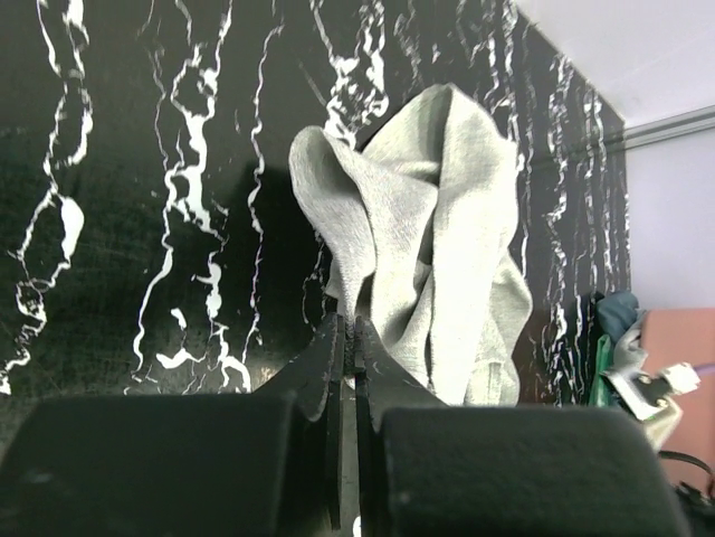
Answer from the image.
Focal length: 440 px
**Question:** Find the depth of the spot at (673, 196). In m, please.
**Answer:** Looks like 0.713 meters.

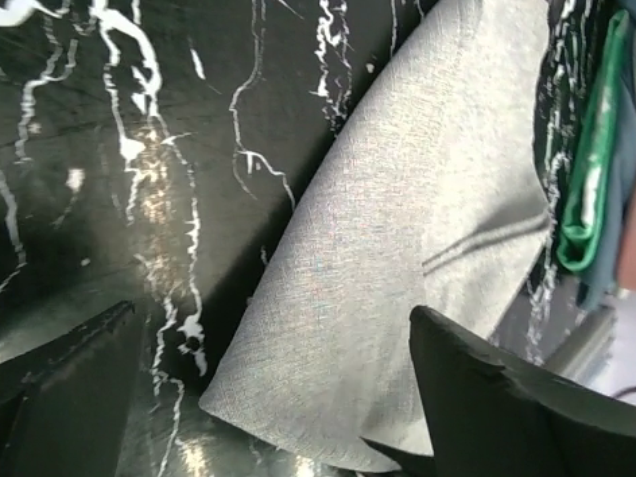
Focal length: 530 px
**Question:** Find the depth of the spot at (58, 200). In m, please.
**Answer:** Looks like 0.151 meters.

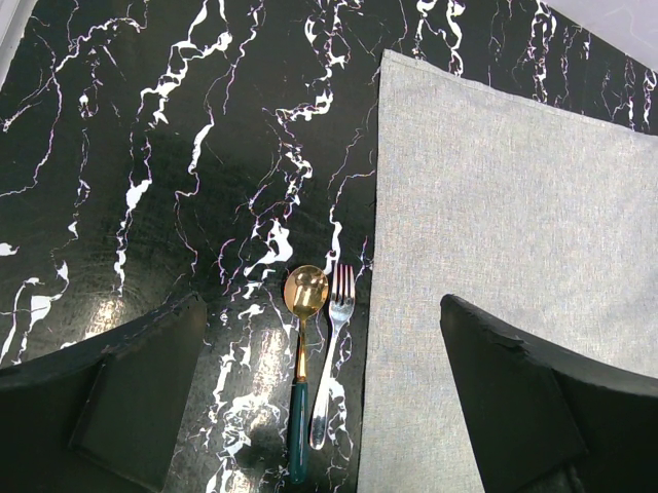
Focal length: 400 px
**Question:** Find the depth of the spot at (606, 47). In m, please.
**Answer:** Looks like 0.563 meters.

